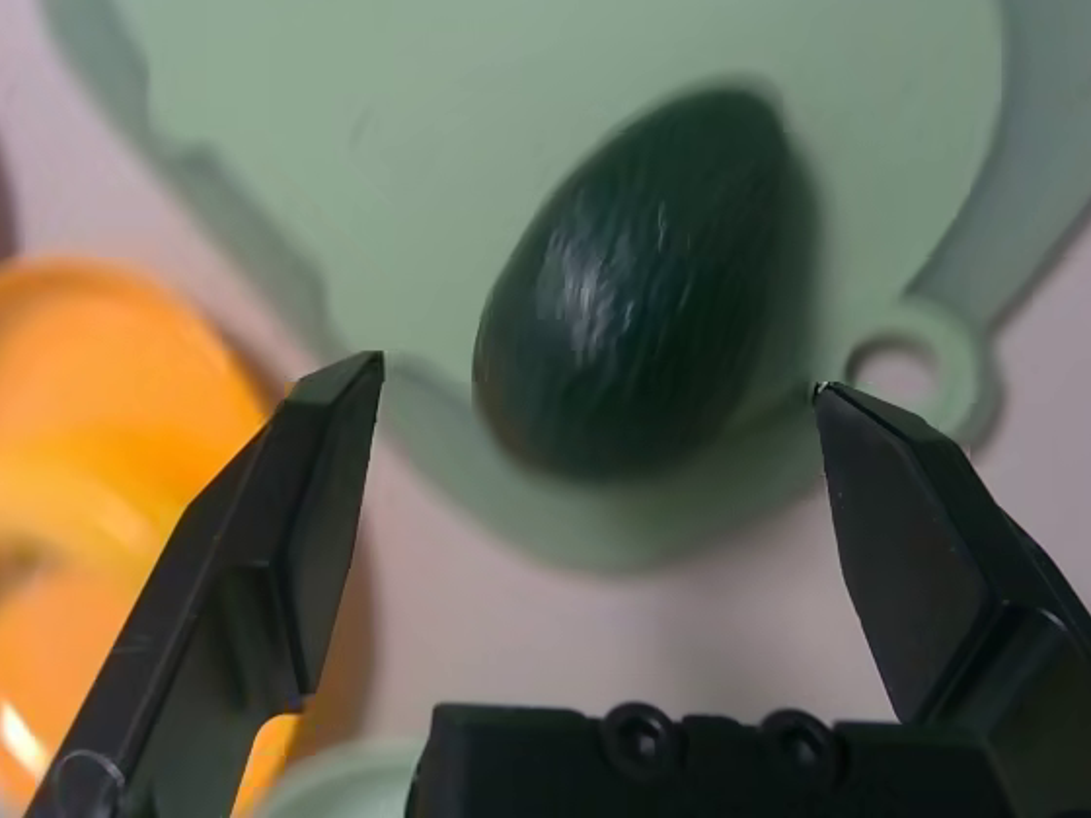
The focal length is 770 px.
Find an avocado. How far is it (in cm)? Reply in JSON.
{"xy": [645, 283], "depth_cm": 14.7}
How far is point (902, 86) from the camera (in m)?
0.170
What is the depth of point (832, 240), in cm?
17.8
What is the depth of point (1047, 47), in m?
0.160
